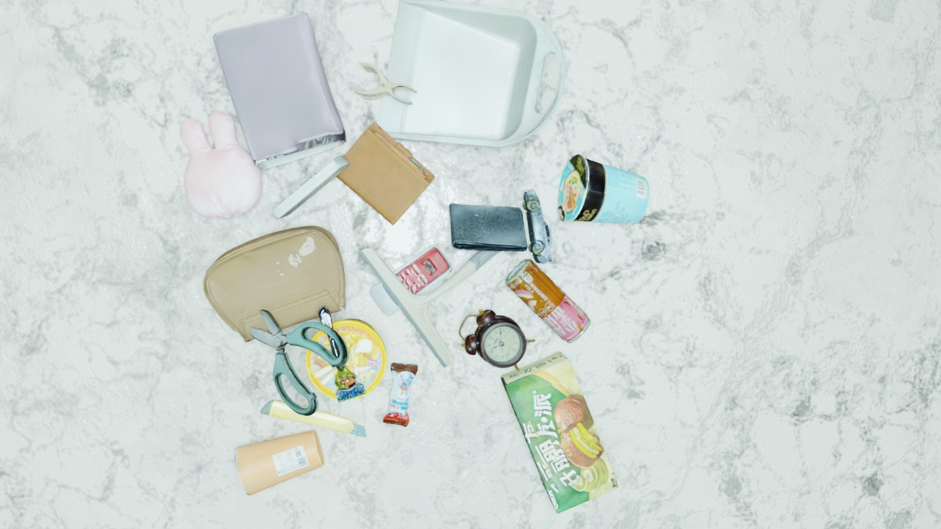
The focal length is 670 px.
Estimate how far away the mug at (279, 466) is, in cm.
106.9
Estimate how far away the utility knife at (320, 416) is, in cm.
109.5
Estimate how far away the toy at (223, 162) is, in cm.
103.0
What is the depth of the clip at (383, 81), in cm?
104.6
